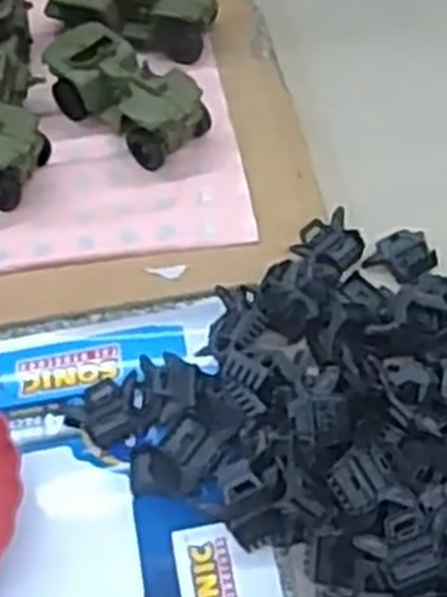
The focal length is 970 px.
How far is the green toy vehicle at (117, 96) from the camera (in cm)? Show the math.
Opposite edges: (55, 37), (202, 135)
Actual size ≈ 18.1 cm
Size in pixels = √((202 - 55)² + (135 - 37)²) = 177 px
Distance from the camera = focal length × actual size / size in pixels = 970 × 18.1 / 177 = 99.2 cm
